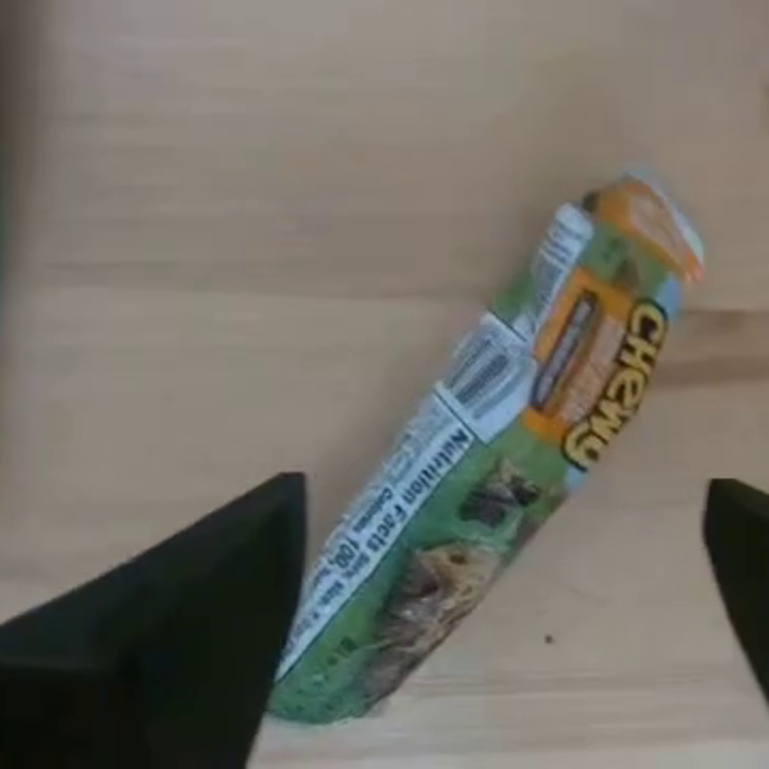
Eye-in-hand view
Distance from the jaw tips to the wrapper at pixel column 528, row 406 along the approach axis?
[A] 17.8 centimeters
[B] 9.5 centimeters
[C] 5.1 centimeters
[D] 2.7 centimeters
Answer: D
